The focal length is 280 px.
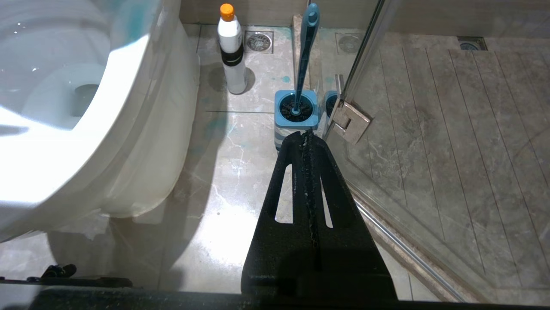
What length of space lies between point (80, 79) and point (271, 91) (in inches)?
18.19

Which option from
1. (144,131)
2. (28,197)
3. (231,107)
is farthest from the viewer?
(231,107)

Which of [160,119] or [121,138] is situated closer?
[121,138]

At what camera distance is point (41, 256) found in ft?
1.967

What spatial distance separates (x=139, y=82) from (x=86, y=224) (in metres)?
0.440

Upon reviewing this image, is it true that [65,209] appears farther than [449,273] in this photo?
No

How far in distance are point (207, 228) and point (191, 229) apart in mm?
34

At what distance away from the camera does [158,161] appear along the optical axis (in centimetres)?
57.9

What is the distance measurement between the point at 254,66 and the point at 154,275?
62.4cm

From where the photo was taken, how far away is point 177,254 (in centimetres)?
60.0

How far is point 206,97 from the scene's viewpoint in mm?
789

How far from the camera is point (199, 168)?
0.692 m

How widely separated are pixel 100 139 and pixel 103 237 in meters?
0.412

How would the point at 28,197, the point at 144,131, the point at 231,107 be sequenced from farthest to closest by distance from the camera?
1. the point at 231,107
2. the point at 144,131
3. the point at 28,197

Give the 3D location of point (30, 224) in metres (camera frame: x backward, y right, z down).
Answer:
(-0.299, -0.267, 0.076)

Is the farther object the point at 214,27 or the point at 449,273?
the point at 214,27

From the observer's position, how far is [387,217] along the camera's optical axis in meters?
0.587

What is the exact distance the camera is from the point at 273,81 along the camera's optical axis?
83.5cm

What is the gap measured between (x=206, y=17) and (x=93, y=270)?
78.1cm

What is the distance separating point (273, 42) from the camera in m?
0.906

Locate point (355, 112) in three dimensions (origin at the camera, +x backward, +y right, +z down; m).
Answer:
(-0.424, 0.120, -0.065)

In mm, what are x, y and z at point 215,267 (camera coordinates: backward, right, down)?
(-591, -130, 239)

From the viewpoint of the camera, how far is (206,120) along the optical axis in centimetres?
75.6
